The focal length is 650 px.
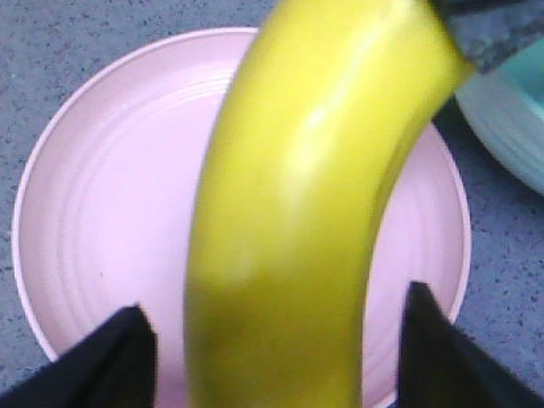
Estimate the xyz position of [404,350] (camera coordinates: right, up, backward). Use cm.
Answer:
(2.5, -2.8, -12.3)

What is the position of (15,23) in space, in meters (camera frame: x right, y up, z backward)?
(-0.136, 0.096, -0.352)

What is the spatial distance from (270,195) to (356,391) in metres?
0.05

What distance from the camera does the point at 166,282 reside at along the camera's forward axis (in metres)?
0.29

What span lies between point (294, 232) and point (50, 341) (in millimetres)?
178

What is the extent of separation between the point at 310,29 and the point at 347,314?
53 millimetres

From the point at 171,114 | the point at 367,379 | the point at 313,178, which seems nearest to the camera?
the point at 313,178

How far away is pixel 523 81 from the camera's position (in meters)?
0.34

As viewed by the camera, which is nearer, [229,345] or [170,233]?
[229,345]

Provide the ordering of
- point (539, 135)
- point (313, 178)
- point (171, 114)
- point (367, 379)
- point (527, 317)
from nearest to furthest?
1. point (313, 178)
2. point (539, 135)
3. point (367, 379)
4. point (527, 317)
5. point (171, 114)

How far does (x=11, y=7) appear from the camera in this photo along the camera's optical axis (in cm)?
35.6

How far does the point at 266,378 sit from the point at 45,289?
18.0cm

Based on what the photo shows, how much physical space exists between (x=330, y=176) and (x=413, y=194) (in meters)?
0.20

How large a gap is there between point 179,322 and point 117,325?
0.599ft

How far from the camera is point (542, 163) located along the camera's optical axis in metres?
0.25

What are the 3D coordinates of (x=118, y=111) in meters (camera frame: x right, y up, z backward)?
(-0.074, 0.044, -0.315)

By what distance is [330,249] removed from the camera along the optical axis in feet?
0.38

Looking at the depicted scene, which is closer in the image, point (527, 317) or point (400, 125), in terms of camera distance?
point (400, 125)

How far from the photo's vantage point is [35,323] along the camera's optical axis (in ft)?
0.85

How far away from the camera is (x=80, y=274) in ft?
0.94

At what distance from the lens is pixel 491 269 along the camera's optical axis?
30.6 centimetres

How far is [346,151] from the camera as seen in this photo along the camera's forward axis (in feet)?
0.38
